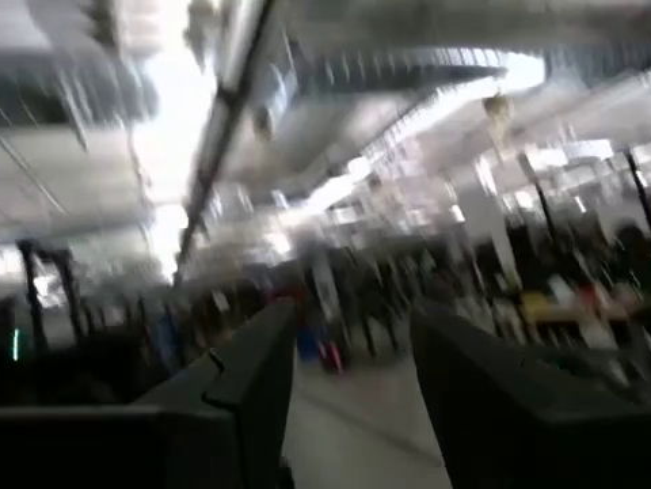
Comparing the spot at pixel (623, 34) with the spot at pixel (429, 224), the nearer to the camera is the spot at pixel (623, 34).
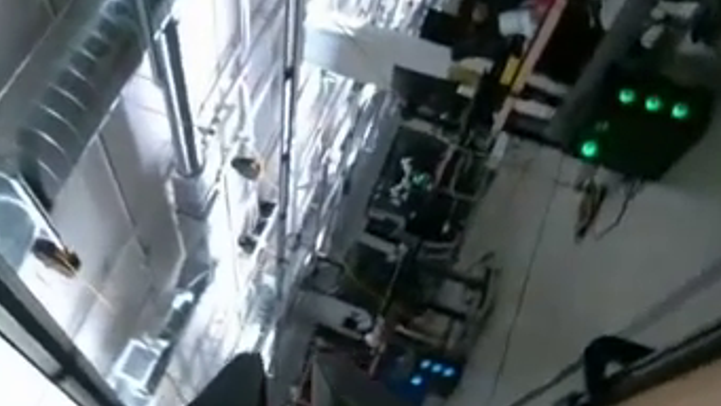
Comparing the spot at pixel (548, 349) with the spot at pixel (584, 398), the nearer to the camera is the spot at pixel (584, 398).
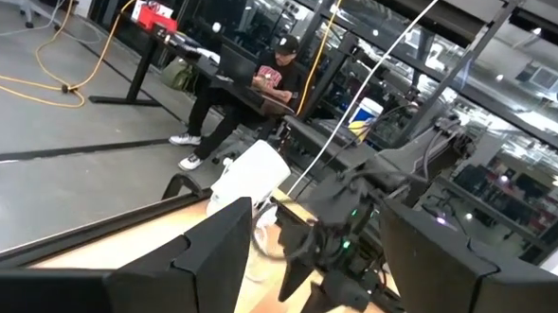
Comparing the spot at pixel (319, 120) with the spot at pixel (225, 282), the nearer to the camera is the spot at pixel (225, 282).
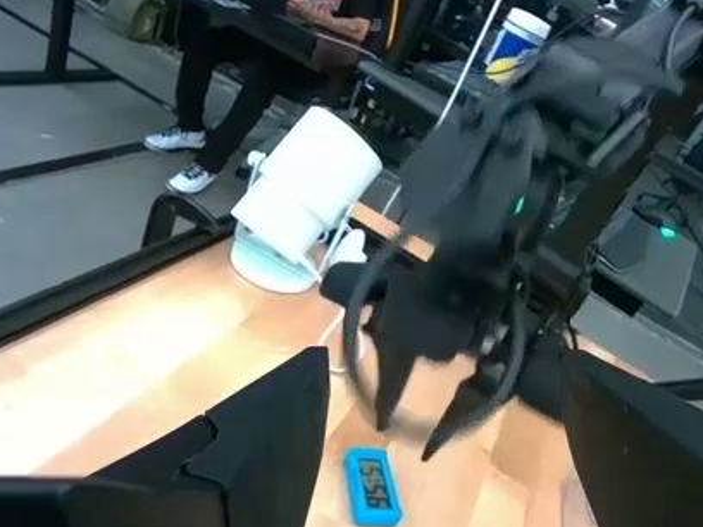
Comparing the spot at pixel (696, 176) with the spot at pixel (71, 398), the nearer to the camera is the spot at pixel (71, 398).
